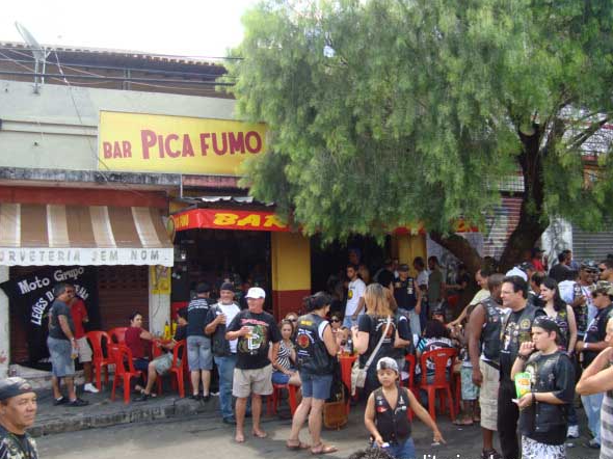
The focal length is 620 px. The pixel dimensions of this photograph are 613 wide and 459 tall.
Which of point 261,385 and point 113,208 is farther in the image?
point 113,208

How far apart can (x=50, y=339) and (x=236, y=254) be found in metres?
4.29

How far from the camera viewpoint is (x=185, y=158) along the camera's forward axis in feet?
37.6

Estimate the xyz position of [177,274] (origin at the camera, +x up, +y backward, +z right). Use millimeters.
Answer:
(-842, -11624, -2407)

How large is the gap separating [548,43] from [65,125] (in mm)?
7852

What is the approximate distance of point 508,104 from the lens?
8.26 m

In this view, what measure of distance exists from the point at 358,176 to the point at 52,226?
5.13m

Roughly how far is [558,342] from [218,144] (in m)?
8.30

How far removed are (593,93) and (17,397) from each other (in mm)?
7917

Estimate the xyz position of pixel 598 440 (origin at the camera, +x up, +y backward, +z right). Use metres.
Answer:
(-2.25, -6.57, 3.11)

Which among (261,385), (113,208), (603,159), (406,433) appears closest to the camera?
(406,433)

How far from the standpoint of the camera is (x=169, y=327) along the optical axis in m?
11.2

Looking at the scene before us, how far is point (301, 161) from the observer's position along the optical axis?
9302 mm

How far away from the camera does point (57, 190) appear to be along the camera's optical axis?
10772mm

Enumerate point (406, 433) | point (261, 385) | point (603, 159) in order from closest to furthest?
point (406, 433) < point (261, 385) < point (603, 159)

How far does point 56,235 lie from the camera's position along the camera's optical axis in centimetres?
1005

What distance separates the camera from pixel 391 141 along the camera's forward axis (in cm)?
878

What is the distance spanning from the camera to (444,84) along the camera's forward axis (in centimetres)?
819

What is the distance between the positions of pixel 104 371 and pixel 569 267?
800 centimetres

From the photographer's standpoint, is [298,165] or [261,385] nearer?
[261,385]

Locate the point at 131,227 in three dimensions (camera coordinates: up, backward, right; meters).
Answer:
(0.03, -10.80, -3.02)

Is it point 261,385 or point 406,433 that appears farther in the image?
point 261,385

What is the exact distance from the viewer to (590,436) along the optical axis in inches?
279
